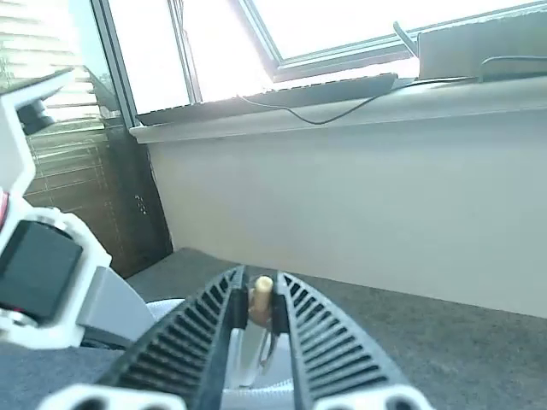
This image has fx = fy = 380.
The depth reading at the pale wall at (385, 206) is 0.511 m.
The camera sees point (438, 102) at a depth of 0.399 m.
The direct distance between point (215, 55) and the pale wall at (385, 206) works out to 0.579 m.
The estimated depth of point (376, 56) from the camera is 0.825 m.
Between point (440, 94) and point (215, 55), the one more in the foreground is point (440, 94).
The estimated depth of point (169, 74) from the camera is 0.841 m.
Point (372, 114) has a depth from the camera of 0.444 m.
